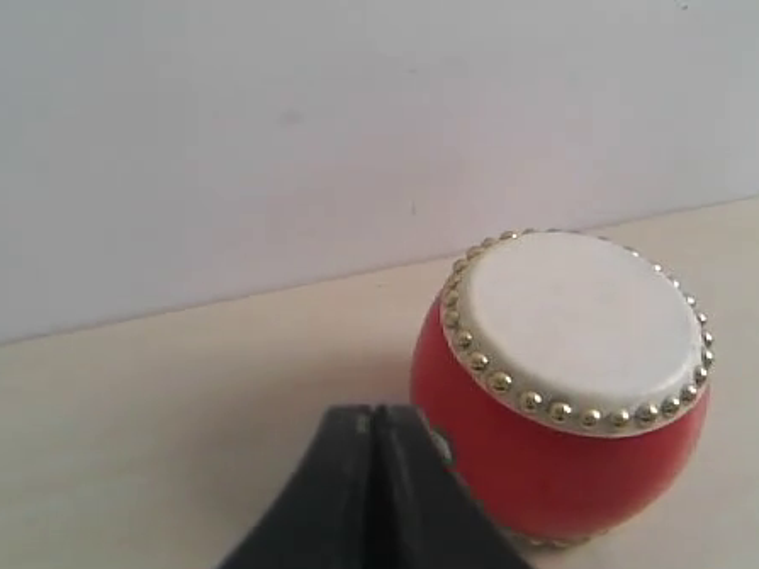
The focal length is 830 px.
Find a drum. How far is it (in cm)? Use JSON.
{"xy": [566, 357], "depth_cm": 35.9}
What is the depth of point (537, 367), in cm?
35.4
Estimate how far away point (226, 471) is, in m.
0.43
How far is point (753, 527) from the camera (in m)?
0.43
